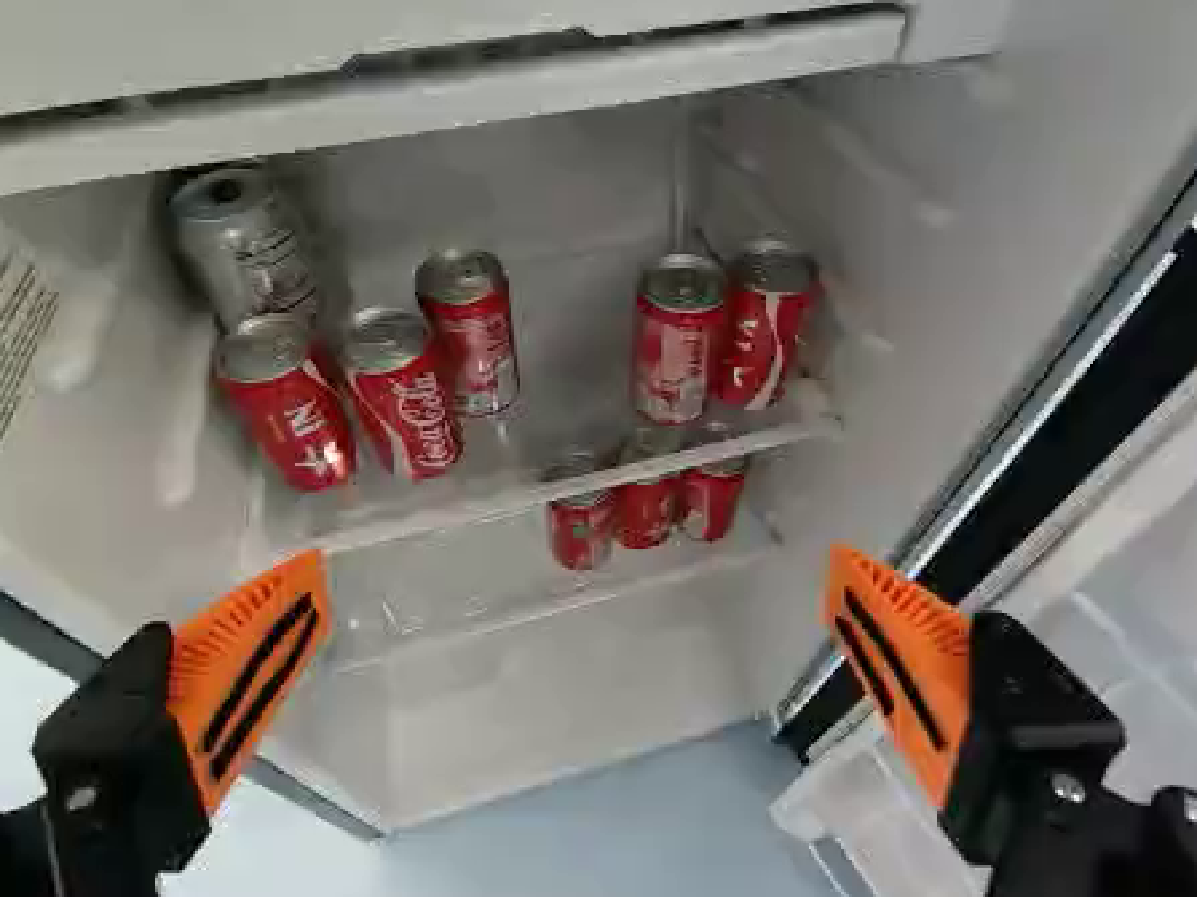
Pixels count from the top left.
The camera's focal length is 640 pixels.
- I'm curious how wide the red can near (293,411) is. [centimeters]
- 5.0 centimeters
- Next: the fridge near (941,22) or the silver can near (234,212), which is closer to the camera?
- the fridge
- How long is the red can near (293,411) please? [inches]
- 4.2 inches
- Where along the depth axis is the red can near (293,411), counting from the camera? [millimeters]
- 354 millimeters
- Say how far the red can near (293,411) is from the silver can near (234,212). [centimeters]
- 10.8 centimeters
